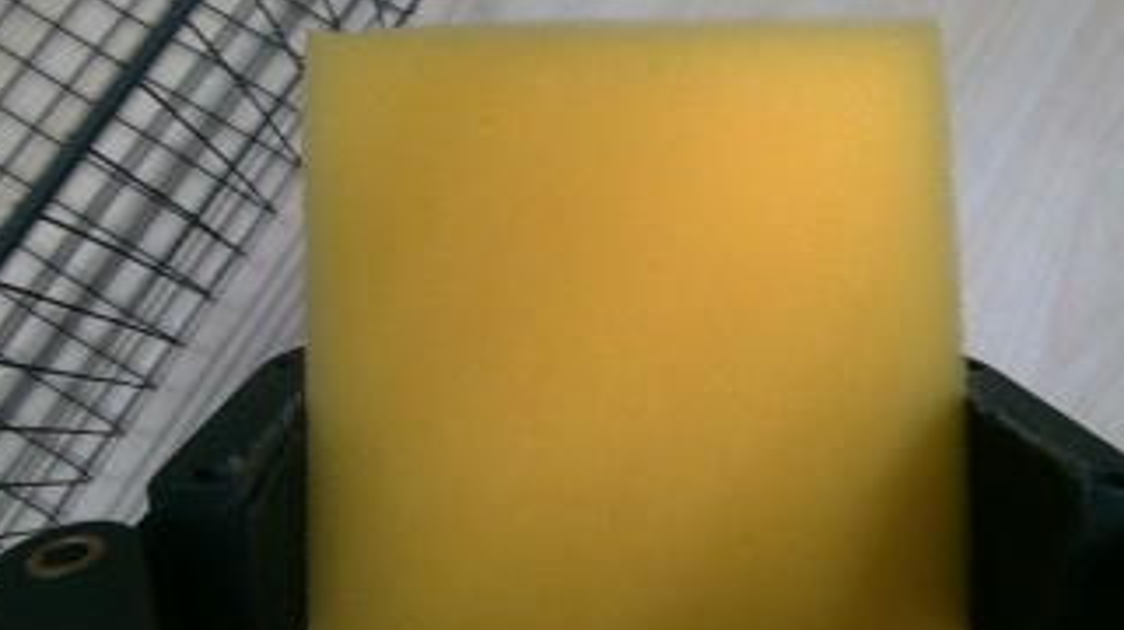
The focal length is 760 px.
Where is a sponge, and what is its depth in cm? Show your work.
Position in the image: (621, 390)
Opposite edges: (309, 390), (961, 390)
Size in the image = 961 - 309 = 652 px
Real size ≈ 6.7 cm
Distance from the camera = focal length × real size / size in the image = 760 × 6.7 / 652 = 7.8 cm
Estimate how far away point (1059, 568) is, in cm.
6.8
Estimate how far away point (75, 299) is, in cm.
19.2
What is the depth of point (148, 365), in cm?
19.1
